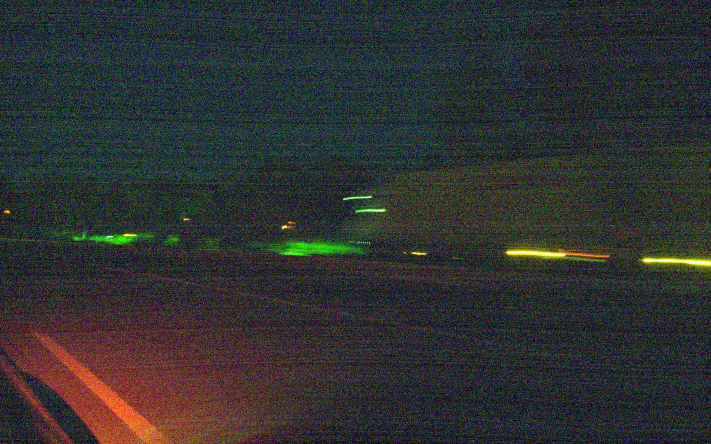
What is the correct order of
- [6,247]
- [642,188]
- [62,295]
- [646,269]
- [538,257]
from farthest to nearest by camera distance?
[6,247]
[642,188]
[62,295]
[538,257]
[646,269]

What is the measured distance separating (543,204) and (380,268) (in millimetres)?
7918

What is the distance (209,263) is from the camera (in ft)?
38.0

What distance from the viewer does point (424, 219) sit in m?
15.2

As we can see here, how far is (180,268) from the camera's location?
528 inches

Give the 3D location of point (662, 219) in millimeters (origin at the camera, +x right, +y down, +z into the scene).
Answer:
(8681, -19, 10254)

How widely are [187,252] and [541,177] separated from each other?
39.0ft

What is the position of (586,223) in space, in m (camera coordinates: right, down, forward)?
(7.33, 0.08, 11.44)

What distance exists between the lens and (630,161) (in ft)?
35.2

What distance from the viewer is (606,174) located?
36.5 feet

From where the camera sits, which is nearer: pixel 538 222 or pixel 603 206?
pixel 603 206

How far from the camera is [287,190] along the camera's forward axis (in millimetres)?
69914

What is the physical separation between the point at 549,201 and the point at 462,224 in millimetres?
3088

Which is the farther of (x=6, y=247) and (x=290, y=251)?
(x=6, y=247)

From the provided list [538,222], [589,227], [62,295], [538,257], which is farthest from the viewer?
[538,222]

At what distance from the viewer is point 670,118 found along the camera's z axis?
50.6 feet

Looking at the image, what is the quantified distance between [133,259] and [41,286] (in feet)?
16.9

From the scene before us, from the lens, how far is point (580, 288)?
4910 mm

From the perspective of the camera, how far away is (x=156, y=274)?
11664 millimetres

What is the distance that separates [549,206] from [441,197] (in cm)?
389

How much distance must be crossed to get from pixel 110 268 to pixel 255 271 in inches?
262

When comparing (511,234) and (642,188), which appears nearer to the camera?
(642,188)

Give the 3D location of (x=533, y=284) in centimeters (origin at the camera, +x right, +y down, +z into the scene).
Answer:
(262, 89, 529)
